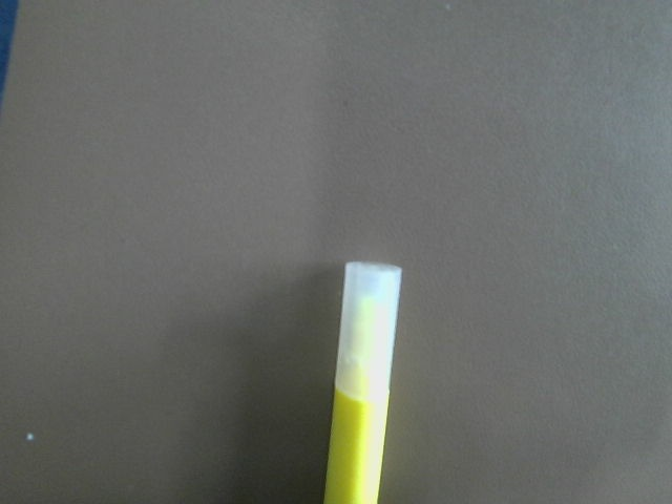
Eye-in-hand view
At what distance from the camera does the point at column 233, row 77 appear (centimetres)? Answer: 13.3
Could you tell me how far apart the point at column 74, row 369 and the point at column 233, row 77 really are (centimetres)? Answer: 9.5
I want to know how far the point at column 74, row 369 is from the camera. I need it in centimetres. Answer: 14.1
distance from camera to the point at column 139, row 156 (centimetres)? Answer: 13.4
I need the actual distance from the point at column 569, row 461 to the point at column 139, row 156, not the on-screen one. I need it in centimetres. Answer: 15.7
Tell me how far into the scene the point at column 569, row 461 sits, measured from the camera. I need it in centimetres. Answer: 15.0
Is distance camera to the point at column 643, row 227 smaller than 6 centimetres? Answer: No.
